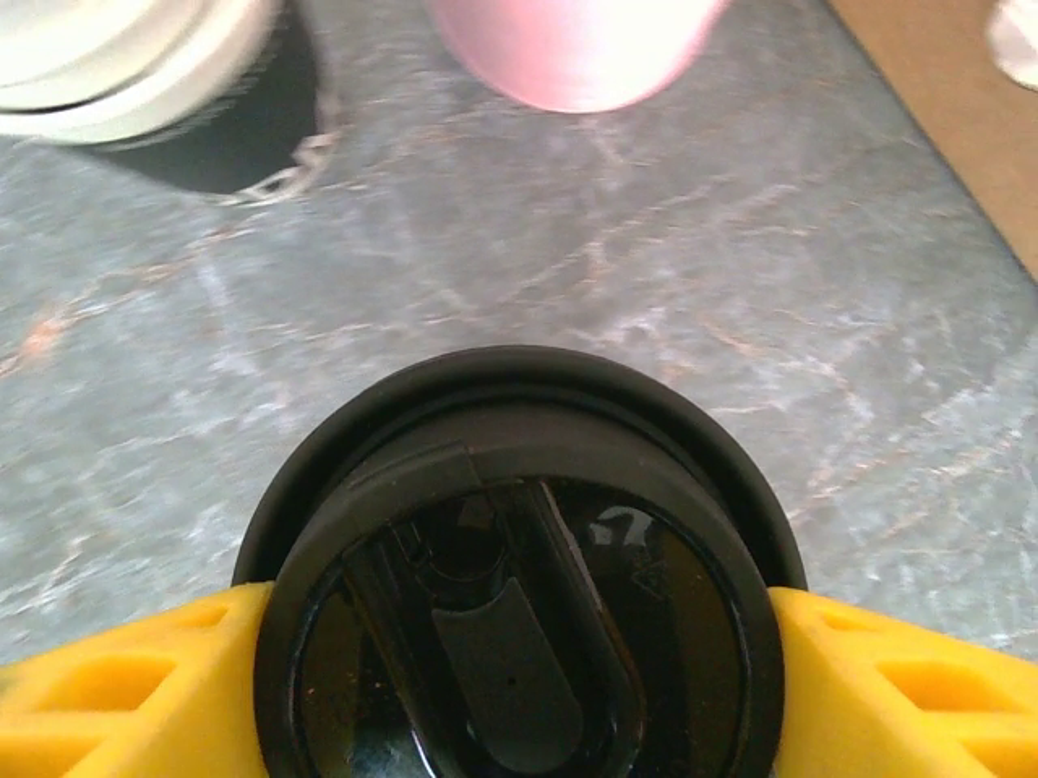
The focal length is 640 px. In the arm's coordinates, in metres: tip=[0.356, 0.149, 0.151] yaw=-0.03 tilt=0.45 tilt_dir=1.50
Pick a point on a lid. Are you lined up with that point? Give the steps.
Lid: pixel (521, 592)
Spot straight below the gripper: (528, 622)
Gap right in the picture ≈ -0.001 m
Gap up in the picture ≈ 0.008 m
Picture right, in the arm's axes = (cos(yaw), sin(yaw)) = (cos(-0.03), sin(-0.03)) = (1.000, -0.030)
Picture up, in the arm's axes = (-sin(yaw), cos(yaw)) = (0.030, 1.000)
Move = gap right × picture right + gap up × picture up = -0.001 × (1.000, -0.030) + 0.008 × (0.030, 1.000) = (-0.001, 0.008) m
New position = tip + move = (0.356, 0.149) + (-0.001, 0.008) = (0.355, 0.157) m
Length of the move = √((-0.001)² + 0.008²) = 0.008 m
Lined up (within 0.02 m)? 0.008 < 0.02, so yes
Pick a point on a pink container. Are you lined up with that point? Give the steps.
Pink container: pixel (557, 55)
Spot straight below the gripper: (528, 622)
Gap right in the picture ≈ 0.012 m
Gap up in the picture ≈ 0.133 m
Picture right, in the arm's axes = (cos(yaw), sin(yaw)) = (cos(-0.03), sin(-0.03)) = (1.000, -0.030)
Picture up, in the arm's axes = (-sin(yaw), cos(yaw)) = (0.030, 1.000)
Move = gap right × picture right + gap up × picture up = 0.012 × (1.000, -0.030) + 0.133 × (0.030, 1.000) = (0.016, 0.133) m
New position = tip + move = (0.356, 0.149) + (0.016, 0.133) = (0.372, 0.282) m
Length of the move = √(0.016² + 0.133²) = 0.134 m
Lined up (within 0.02 m)? 0.134 ≥ 0.02, so no
